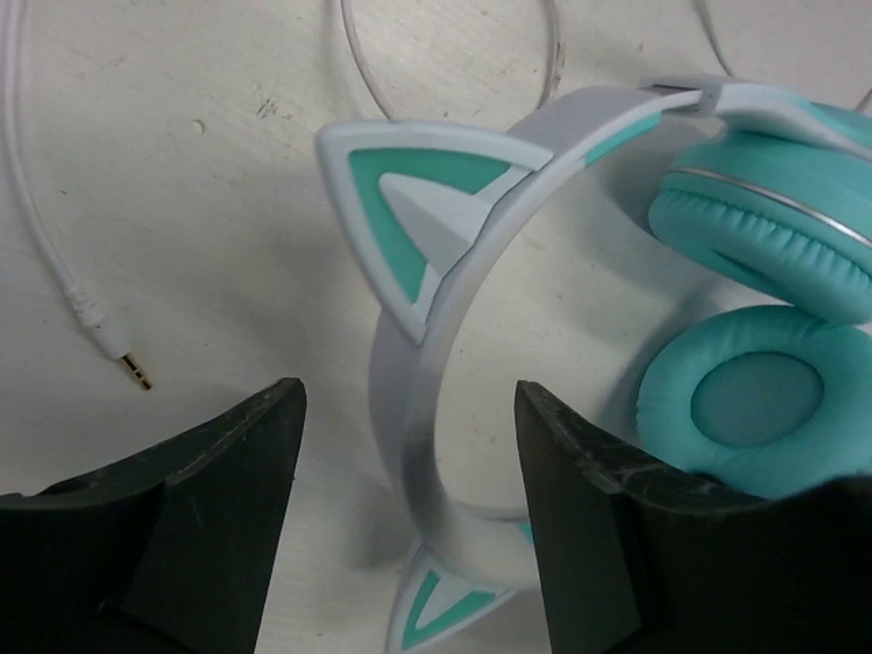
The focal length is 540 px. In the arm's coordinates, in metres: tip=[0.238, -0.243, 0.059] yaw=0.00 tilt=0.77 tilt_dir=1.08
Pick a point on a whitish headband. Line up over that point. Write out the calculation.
Whitish headband: at (416, 409)
Spot straight below the gripper: (360, 355)
Offset right in the image: about -0.008 m, ignoring height (the point only appears right of the landing spot because of the viewpoint)
Offset up in the image: about 0.005 m, ignoring height (the point only appears below the landing spot because of the viewpoint)
Image right, in the arm's axes = (cos(yaw), sin(yaw)) = (cos(0.00), sin(0.00)) = (1.000, 0.000)
Image up, in the arm's axes = (-sin(yaw), cos(yaw)) = (0.000, 1.000)
Move = offset right * image right + offset up * image up = -0.008 * (1.000, 0.000) + 0.005 * (0.000, 1.000) = (-0.008, 0.005) m
Target = tip + move = (0.238, -0.243) + (-0.008, 0.005) = (0.230, -0.238) m
Distance to move = sqrt((-0.008)^2 + 0.005^2) = 0.009 m
Lined up already (within 0.02 m)? 0.009 < 0.02, so yes
